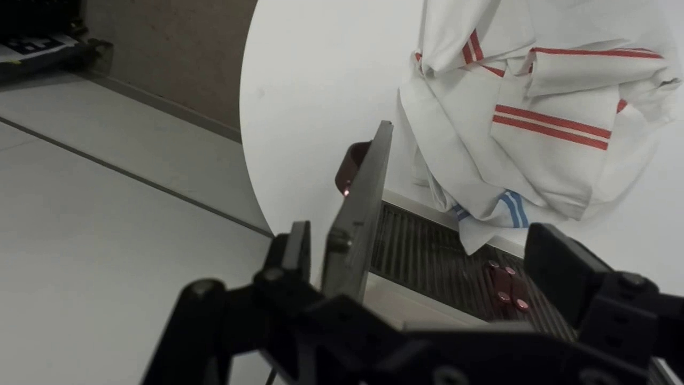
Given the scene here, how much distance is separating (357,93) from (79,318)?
59.1cm

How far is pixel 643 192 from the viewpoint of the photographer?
586mm

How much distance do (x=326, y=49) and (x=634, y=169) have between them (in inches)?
18.33

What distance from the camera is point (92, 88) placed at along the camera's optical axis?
139.7 cm

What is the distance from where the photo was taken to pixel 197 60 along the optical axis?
4.726 ft

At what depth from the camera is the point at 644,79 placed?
465mm

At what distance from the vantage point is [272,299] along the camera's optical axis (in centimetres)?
10.6

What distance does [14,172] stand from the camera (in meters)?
0.892

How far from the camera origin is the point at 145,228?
0.881m

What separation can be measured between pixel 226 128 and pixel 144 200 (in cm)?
58.9

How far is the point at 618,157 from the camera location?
51.0cm

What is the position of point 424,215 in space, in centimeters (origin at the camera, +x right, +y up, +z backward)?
(13.3, -3.7, -63.7)

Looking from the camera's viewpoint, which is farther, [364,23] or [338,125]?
[338,125]

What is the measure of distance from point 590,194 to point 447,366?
524 millimetres

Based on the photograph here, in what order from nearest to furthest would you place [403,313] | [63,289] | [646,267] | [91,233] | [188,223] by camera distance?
[403,313] → [646,267] → [63,289] → [91,233] → [188,223]

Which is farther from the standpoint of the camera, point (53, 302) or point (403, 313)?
point (53, 302)

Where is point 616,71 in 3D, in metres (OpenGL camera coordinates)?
(0.315, 0.139, -0.450)

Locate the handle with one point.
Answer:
(347, 167)
